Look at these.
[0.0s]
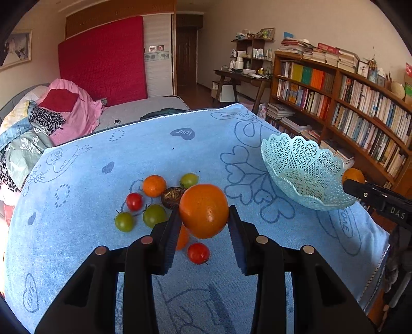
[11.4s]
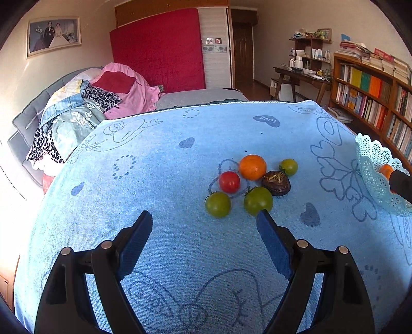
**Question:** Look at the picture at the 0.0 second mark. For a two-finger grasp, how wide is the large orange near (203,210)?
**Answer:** about 3.5 cm

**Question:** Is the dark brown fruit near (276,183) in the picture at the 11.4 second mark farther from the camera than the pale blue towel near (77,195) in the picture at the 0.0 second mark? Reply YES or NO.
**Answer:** NO

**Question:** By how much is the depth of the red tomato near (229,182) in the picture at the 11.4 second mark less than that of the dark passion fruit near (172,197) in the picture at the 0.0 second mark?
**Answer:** 3.3 cm

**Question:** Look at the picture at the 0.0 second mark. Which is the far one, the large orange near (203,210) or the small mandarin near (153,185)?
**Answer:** the small mandarin

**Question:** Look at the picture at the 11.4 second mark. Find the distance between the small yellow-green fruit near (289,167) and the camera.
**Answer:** about 21.0 cm

